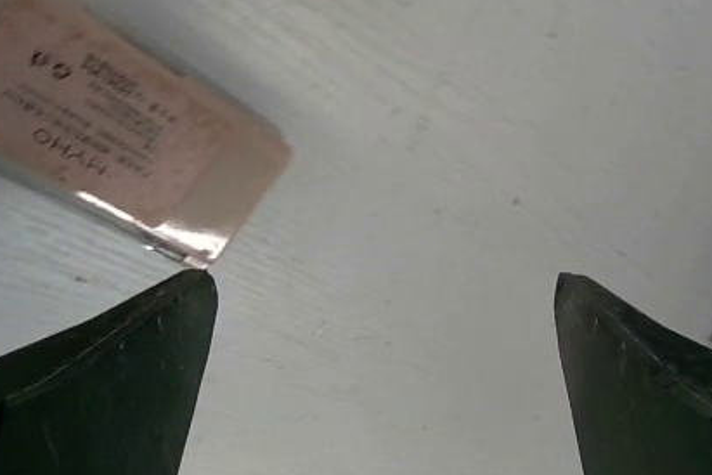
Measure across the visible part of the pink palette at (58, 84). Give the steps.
True size: about 4.5 cm
Endpoints: (0, 169), (102, 20)
Size in pixels = sqrt((102 - 0)^2 + (169 - 20)^2) = 181 px
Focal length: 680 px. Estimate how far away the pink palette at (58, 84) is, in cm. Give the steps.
Distance = focal length * true size / size in pixels = 680 * 4.5 / 181 = 16.9 cm
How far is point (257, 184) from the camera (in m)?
0.20
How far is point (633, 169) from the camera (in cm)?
28.3
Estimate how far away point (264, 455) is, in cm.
25.1
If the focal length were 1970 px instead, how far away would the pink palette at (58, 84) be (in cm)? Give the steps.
Distance = focal length * true size / size in pixels = 1970 * 4.5 / 181 = 49.0 cm
